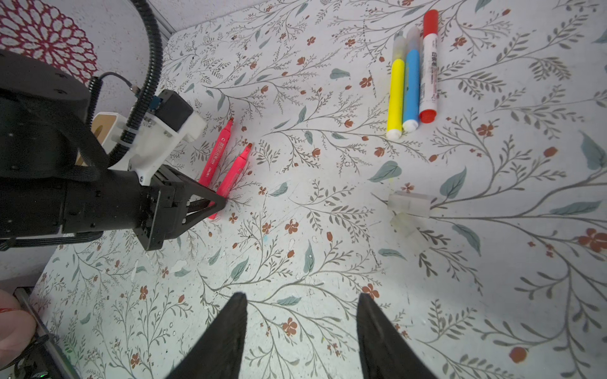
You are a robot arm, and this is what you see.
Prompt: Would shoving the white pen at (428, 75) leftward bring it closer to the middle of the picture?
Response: yes

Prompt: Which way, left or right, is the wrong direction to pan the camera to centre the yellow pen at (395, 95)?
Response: left

